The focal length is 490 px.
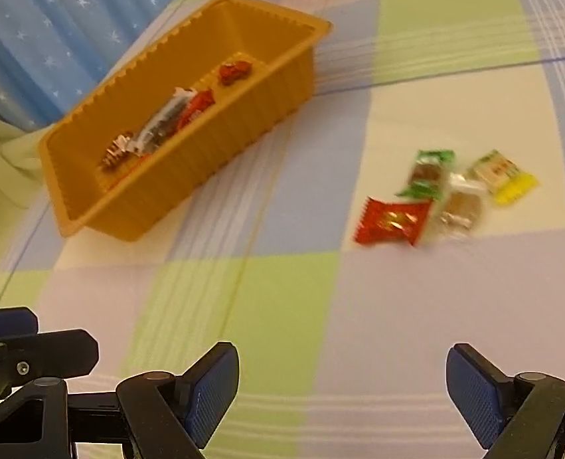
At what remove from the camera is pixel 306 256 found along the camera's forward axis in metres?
0.327

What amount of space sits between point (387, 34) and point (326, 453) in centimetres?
38.4

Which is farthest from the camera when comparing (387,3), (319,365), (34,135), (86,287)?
(34,135)

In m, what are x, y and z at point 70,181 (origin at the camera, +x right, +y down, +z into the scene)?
(-0.207, -0.046, 0.453)

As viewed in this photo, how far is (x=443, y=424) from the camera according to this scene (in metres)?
0.221

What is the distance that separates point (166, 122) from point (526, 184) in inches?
13.19

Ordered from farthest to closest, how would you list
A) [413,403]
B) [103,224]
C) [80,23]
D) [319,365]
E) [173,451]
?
[80,23] → [103,224] → [319,365] → [413,403] → [173,451]

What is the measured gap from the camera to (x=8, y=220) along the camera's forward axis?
1286mm

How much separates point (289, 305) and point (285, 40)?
0.256m

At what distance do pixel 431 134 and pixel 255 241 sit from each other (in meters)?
0.149

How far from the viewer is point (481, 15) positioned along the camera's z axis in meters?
0.418

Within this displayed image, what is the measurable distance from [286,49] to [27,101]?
111.3 centimetres

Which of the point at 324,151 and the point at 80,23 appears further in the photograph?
the point at 80,23

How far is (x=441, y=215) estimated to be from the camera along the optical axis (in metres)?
0.297

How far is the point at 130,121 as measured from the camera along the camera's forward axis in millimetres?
522

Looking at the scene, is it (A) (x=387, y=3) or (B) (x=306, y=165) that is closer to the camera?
(B) (x=306, y=165)

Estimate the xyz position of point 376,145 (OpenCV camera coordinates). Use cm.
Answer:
(7.0, -6.4, 36.6)

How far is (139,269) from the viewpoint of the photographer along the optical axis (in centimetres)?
39.1

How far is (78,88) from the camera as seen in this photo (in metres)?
1.211

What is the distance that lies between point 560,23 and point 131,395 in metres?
0.445

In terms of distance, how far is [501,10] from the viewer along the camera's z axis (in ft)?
1.351

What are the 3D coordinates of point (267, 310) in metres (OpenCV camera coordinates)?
(-0.010, 0.051, 0.312)

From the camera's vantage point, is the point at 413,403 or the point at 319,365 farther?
the point at 319,365
